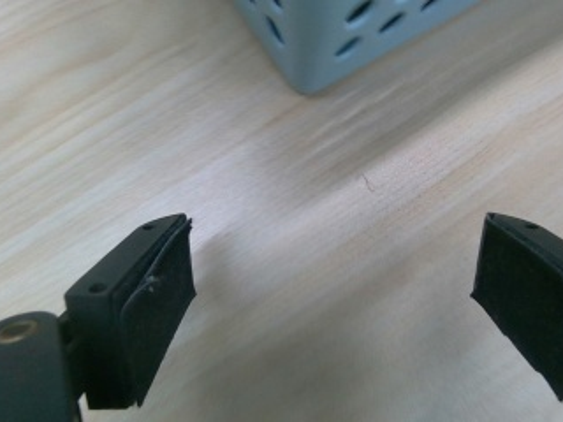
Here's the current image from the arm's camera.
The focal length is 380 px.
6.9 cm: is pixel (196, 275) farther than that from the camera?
Yes.
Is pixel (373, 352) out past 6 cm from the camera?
Yes.
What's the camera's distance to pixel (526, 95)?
I'd say 13.1 cm.
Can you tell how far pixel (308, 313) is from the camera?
The depth is 11.8 cm.
